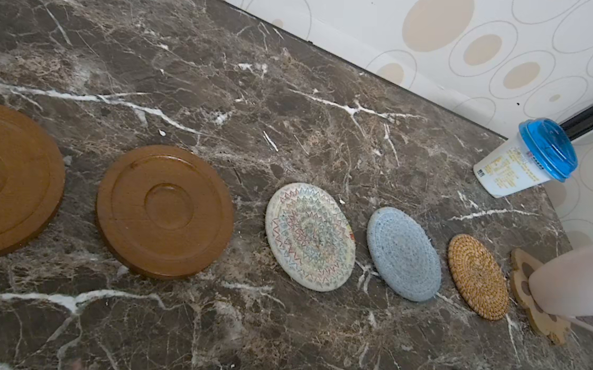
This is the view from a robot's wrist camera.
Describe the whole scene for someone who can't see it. A row of round mats and coasters in brown, multicoloured, blue-grey and woven tan runs across a dark brown marble-patterned surface. At the right end, a pale pinkish cup sits on a brown coaster with a scalloped edge, and a white container with a blue lid stands near the wall. The wall behind is white with beige oval and circle patterns.
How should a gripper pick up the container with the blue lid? Grip it gently around the white body rather than by the lid, and keep it upright in case there is something inside.
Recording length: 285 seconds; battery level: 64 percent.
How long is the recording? The recording is 285 seconds long.
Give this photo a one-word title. Coasters
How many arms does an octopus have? An octopus has eight arms.
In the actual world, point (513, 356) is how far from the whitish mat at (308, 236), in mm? 310
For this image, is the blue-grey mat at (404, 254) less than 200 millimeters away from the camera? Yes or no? No
